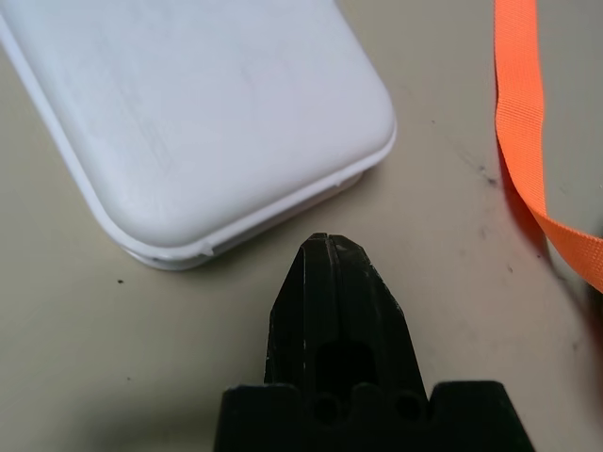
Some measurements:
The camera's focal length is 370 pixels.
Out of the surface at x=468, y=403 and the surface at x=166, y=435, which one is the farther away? the surface at x=166, y=435
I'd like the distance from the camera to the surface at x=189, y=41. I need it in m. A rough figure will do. 0.10 m
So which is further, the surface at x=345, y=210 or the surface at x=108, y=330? the surface at x=345, y=210
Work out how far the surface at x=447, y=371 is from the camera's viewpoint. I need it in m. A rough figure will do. 0.13 m
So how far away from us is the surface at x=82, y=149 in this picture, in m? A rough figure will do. 0.09 m
